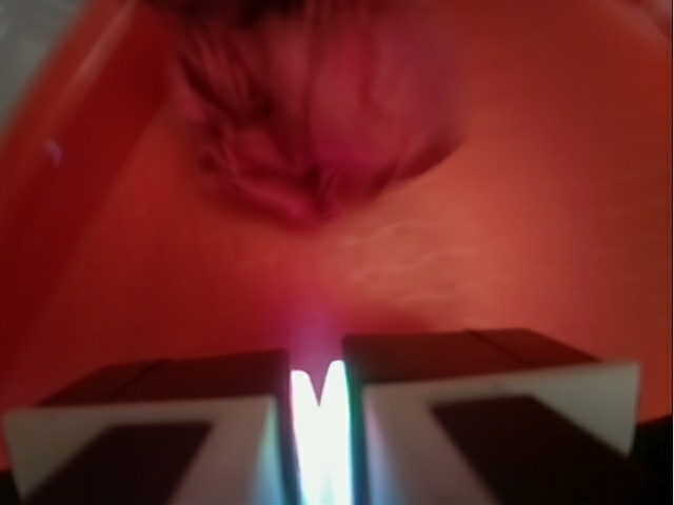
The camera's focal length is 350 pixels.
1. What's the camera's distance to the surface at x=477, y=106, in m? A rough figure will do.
0.09 m
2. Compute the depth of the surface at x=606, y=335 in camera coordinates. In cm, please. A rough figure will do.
9 cm
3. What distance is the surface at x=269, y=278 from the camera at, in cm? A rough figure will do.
9 cm
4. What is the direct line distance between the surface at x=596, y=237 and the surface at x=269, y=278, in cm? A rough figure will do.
9 cm
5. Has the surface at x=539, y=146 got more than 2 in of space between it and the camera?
yes
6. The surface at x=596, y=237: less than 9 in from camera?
yes
